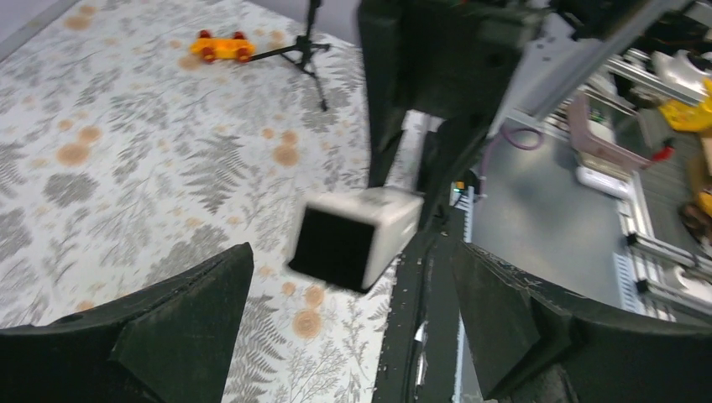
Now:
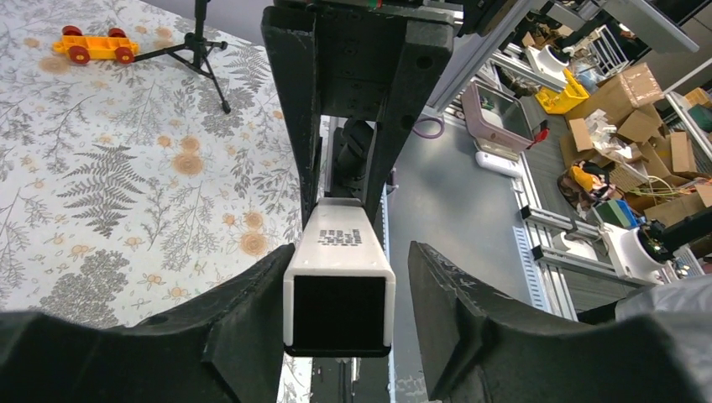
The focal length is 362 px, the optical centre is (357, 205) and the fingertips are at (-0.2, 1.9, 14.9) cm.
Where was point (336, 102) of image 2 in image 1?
[422, 100]
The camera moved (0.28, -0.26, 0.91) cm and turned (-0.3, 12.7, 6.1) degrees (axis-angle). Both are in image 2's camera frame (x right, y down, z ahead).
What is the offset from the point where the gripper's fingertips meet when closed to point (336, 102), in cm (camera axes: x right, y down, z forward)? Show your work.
Match in image 1: (422, 100)
Lens distortion: small
Corrected for the turn = (422, 100) rotated by (0.3, -12.7, -6.1) degrees = (330, 97)
Shift in x = 330 - 336 = -6 px, too small to triangulate
Estimated depth ~ 21.3 cm
Right of the camera = (x - centre x) * depth / focal length = (336 - 357) * 21.3 / 362 = -1.2 cm
Down from the camera = (y - centre y) * depth / focal length = (102 - 205) * 21.3 / 362 = -6.1 cm
From the fingertips = (right, down, depth) - fingertips = (-1.2, -6.1, 21.3) - (-0.2, 1.9, 14.9) = (-1.0, -8.0, 6.4) cm
Is that point where the fingertips would close? no
